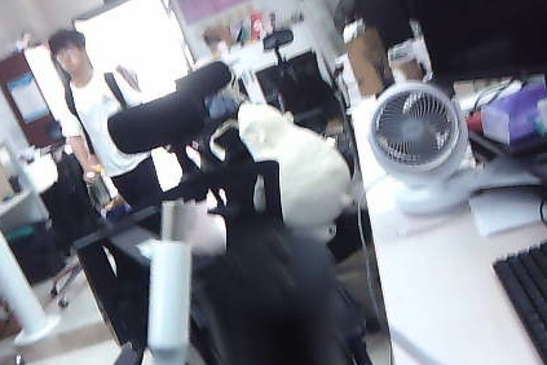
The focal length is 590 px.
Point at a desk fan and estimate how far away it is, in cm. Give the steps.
Position in the image: (418, 124)
Opposite edges: (405, 83), (437, 213)
Apparent size = sqrt((437 - 405)**2 + (213 - 83)**2) = 134 px
True size ~ 31.5 cm
Depth = focal length * true size / apparent size = 590 * 31.5 / 134 = 138.7 cm
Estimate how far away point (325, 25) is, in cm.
616.5
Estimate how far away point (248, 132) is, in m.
2.322
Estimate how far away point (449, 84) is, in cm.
151.7
